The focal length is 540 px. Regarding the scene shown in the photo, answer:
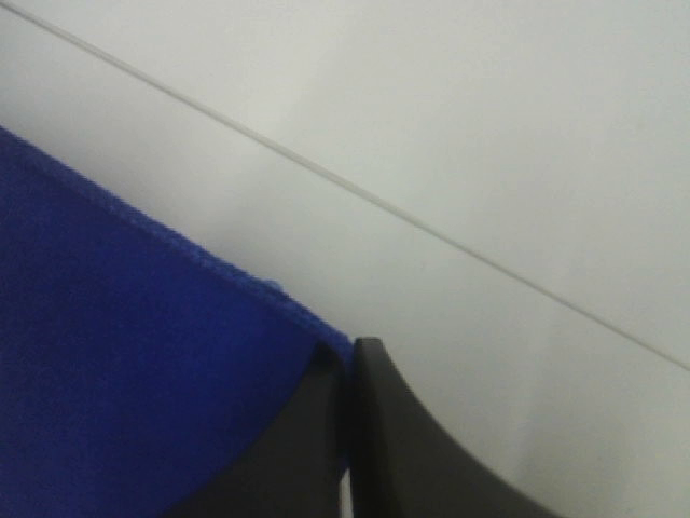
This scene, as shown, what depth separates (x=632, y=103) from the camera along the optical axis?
11.23 inches

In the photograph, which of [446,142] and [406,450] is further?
[446,142]

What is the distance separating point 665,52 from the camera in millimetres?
302

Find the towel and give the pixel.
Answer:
(130,368)

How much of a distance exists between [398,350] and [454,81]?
136mm

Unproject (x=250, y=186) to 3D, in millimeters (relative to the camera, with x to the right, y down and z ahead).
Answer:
(-39, -23, 224)

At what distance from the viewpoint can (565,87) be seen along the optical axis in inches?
10.98

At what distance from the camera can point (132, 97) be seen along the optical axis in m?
0.227

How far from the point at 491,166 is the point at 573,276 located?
62 millimetres

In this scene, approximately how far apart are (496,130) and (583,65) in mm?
70

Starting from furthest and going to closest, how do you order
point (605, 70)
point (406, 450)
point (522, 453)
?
point (605, 70), point (522, 453), point (406, 450)

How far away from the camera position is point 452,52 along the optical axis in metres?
0.271

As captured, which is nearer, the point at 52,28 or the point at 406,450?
the point at 406,450

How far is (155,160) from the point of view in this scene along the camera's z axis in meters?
0.219

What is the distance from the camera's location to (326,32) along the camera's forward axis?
0.259 meters

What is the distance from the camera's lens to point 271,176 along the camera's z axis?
22.8 centimetres

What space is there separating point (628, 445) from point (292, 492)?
0.203 m

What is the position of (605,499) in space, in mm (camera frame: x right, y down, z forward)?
(100, 99, 210)
